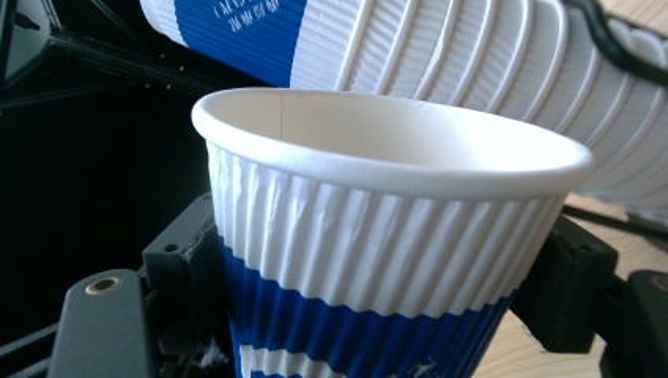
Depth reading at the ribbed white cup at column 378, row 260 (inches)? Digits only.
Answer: 2
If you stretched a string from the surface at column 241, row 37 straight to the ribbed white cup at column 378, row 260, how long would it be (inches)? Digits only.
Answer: 5
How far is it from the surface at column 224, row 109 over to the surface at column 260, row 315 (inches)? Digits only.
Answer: 2
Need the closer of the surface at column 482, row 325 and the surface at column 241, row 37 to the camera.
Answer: surface at column 482, row 325
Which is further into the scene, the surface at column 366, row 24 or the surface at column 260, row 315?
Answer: surface at column 366, row 24
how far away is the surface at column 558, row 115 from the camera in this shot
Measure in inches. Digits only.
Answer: 5
